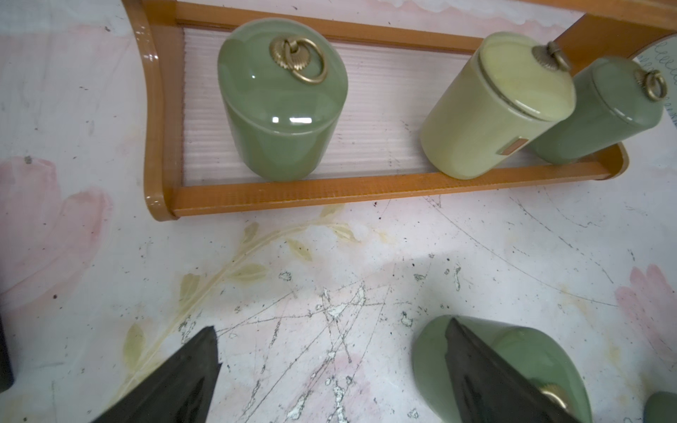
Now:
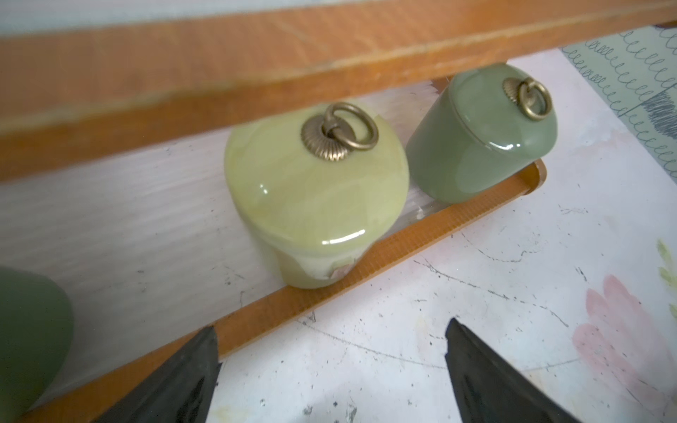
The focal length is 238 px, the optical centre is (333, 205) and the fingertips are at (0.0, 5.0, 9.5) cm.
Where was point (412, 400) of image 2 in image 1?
[496, 278]
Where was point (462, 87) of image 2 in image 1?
[600, 68]
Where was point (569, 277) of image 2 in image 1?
[621, 253]
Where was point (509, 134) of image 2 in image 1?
[629, 107]
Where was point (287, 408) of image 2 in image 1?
[419, 249]
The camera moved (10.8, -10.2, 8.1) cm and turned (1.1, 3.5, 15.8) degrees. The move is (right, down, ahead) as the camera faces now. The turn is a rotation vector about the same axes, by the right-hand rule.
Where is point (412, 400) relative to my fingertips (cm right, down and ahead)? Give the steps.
Match in image 1: (496, 278)
Lens distortion: small
Without the rotation = (496, 278) rotated by (-1.1, -3.5, -15.8) degrees = (490, 236)
Disparity in y = 236 - 400 = -164 px
Pixels from centre = 236 - 205 = 31 px
Depth = (focal length · move down - pixels from centre · move ahead) / disparity = (238 · (-10.2) - 31 · 8.1) / (-164) = (-2427.6 - 251.1) / (-164) = -2678.7 / (-164) = 16.3 cm
Right of the camera ≈ 5.4 cm
Down from the camera ≈ 12.5 cm
Offset = (right, down, depth) - fingertips = (5.4, 12.5, 16.3) - (0.0, 5.0, 9.5) = (5.4, 7.5, 6.8) cm
Is that point where the fingertips would close? no
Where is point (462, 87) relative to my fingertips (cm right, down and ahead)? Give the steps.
Match in image 1: (600, 68)
Lens distortion: small
Without the rotation = (600, 68) rotated by (-1.1, -3.5, -15.8) degrees = (524, 21)
Disparity in y = 21 - 87 = -66 px
Pixels from centre = 21 - 205 = -184 px
Depth = (focal length · move down - pixels from centre · move ahead) / disparity = (238 · (-10.2) - (-184) · 8.1) / (-66) = (-2427.6 - (-1490.4)) / (-66) = -937.2 / (-66) = 14.2 cm
Right of the camera ≈ 7.7 cm
Down from the camera ≈ -6.6 cm
Offset = (right, down, depth) - fingertips = (7.7, -6.6, 14.2) - (0.0, 5.0, 9.5) = (7.7, -11.6, 4.7) cm
Is that point where the fingertips would close? no
